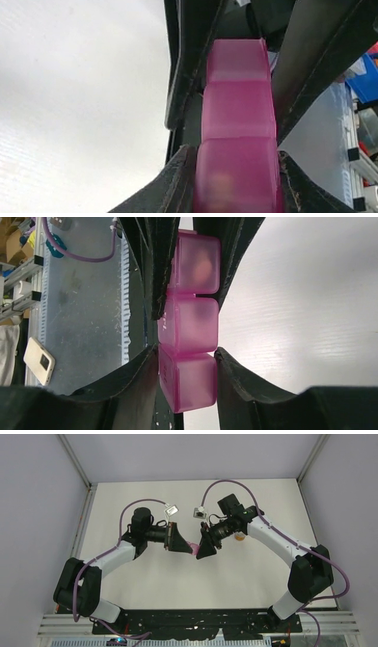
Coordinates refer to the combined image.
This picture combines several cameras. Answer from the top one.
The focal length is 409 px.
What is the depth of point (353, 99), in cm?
109.8
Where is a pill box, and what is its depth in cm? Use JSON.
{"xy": [238, 186], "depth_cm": 10.7}
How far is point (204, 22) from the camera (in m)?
0.132
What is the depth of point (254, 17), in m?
0.508
